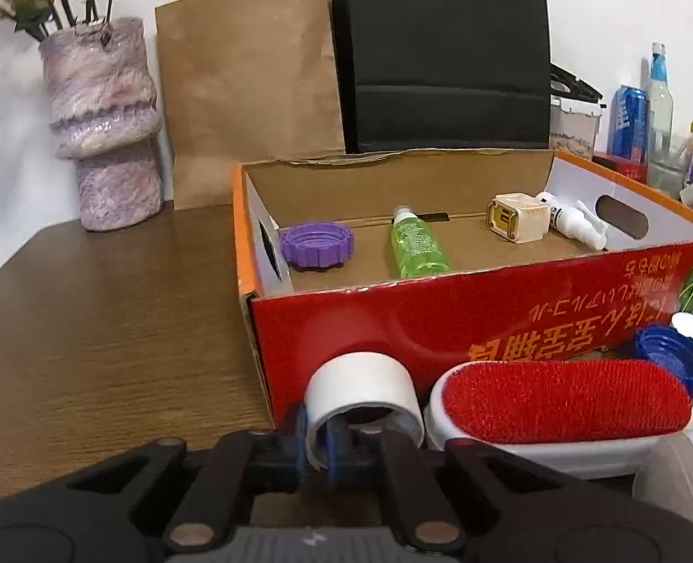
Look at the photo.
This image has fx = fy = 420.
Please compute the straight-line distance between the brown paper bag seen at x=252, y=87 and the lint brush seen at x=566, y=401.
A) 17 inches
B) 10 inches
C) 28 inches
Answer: A
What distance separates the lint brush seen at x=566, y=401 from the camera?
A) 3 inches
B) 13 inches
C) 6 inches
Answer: C
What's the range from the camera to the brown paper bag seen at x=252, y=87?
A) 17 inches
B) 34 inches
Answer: A
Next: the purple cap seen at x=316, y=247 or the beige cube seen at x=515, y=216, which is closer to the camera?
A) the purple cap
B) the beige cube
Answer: A
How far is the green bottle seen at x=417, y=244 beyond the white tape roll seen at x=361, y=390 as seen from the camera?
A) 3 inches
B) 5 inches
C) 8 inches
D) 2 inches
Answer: B
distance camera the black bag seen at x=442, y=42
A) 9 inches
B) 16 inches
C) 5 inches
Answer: B
